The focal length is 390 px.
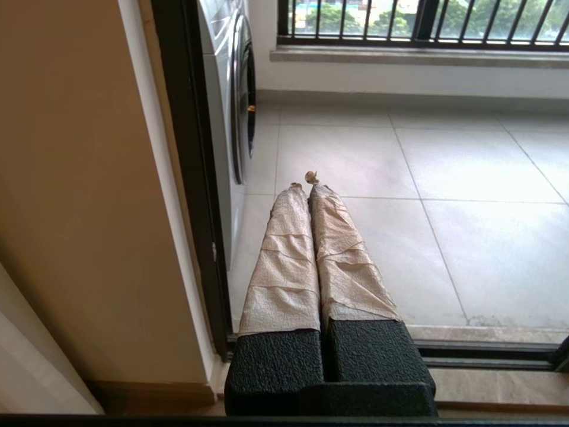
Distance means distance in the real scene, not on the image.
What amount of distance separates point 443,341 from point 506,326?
231 mm

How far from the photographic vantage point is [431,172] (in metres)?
1.667

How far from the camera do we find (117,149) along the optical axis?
47.4 centimetres

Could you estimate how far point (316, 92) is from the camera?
6.883 ft

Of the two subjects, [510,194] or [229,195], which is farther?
[510,194]

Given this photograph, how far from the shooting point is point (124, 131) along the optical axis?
45.7 centimetres

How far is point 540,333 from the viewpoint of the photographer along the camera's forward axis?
1108mm

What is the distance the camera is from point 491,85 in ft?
6.586

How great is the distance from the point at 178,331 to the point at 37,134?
440 mm

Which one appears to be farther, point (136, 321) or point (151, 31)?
point (136, 321)

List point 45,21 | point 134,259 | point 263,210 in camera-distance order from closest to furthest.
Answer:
1. point 45,21
2. point 134,259
3. point 263,210

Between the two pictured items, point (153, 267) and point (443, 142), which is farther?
point (443, 142)

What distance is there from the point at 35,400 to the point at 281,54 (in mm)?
1805

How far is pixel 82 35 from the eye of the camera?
0.394 m

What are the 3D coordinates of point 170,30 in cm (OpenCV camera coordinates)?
(-13.6, -21.6, 45.0)

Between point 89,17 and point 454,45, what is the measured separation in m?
2.011

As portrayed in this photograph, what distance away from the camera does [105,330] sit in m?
0.733

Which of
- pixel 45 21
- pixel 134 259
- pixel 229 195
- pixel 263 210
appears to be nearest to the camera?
pixel 45 21

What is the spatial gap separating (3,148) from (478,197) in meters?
1.557

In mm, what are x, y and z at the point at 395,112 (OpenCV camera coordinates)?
(570, -523, 2016)

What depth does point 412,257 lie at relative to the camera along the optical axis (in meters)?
1.325

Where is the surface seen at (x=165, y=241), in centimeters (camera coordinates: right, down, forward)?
(-18.2, 4.2, 57.6)

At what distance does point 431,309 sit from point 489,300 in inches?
7.59
